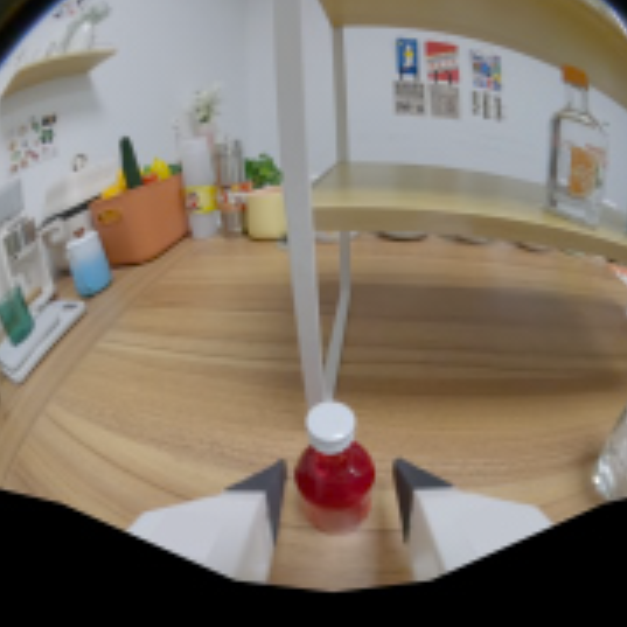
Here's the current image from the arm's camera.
Depth reading at the blue cup at 89,264?
16.4 in.

How much larger is the depth of the wooden table at 169,380 than that of the wooden shelf at 467,208?
5.8 in.

Need depth of the point at 555,278 from the camera.
15.2 in.

Measure how much further back the yellow pot at 264,208 is relative to the white cap at 331,425.
16.2 in.

Of the orange basket at 141,218 and the point at 390,513, is the latter farther from the camera?
Nope.

How far away from the viewer does the white shelf post at 299,222 sit?
5.0 in.

